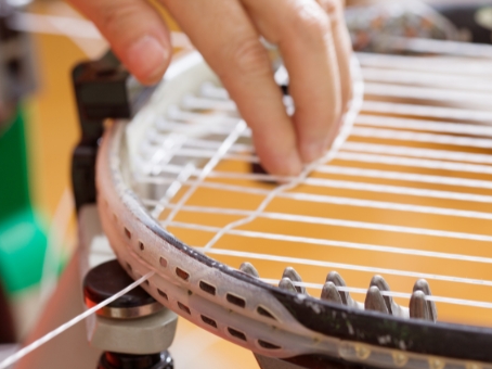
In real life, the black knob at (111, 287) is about 0.030 meters long.
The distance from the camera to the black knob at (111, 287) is 0.442 meters.
